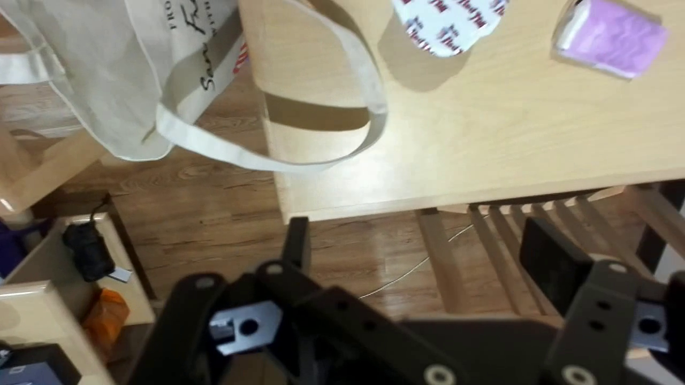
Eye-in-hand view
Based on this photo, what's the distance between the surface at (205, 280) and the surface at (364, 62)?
Around 36.4 cm, point to point.

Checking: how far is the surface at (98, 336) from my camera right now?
Maybe 127.9 cm.

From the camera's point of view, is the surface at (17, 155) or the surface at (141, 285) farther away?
The surface at (141, 285), by depth.

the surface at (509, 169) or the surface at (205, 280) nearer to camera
Looks like the surface at (205, 280).

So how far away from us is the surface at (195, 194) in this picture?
It's 138.3 cm away.

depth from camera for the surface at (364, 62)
42.5 cm.

